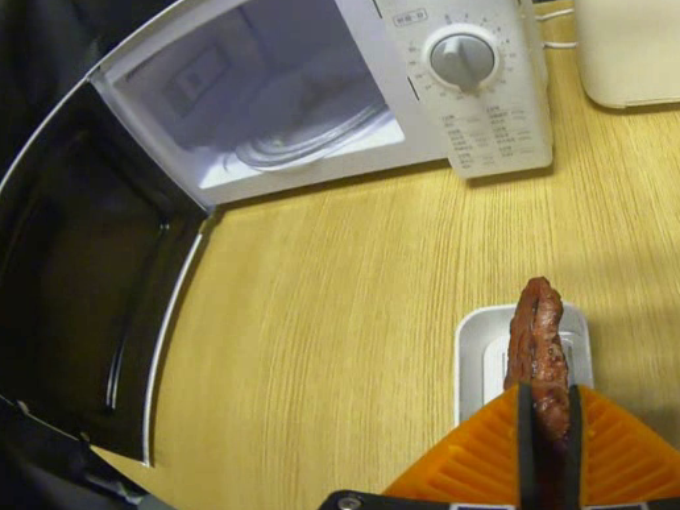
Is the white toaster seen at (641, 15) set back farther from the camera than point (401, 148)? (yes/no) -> No
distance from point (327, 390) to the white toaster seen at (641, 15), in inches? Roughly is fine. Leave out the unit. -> 15
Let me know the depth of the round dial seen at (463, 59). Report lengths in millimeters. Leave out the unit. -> 227
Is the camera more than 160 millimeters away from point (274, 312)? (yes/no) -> Yes
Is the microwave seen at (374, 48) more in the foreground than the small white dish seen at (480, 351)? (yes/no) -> No
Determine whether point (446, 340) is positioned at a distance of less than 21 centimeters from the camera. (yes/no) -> No
